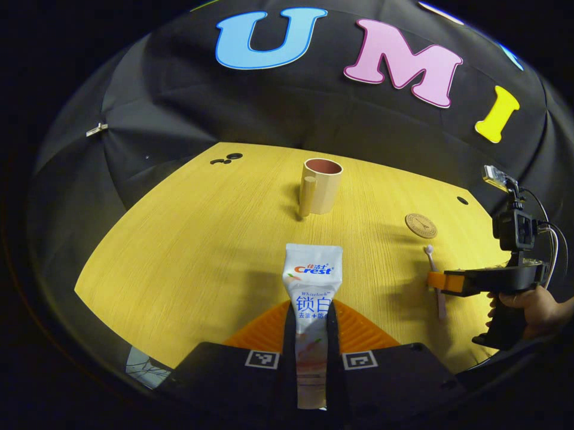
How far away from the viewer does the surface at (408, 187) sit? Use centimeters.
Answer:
51.8
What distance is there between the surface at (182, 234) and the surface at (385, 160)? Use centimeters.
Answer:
66.2
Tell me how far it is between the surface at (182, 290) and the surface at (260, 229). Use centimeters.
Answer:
18.3
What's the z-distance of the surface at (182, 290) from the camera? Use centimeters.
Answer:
23.2
